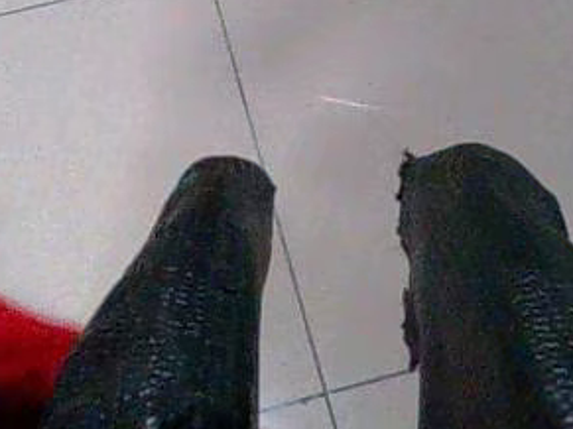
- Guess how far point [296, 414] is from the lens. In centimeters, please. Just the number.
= 72.0
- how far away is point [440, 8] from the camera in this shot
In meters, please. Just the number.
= 0.885
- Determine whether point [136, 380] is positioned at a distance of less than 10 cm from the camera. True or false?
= true
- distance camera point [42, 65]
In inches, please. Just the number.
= 36.1
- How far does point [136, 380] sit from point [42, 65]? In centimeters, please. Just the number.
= 91.8
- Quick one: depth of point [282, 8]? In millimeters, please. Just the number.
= 911
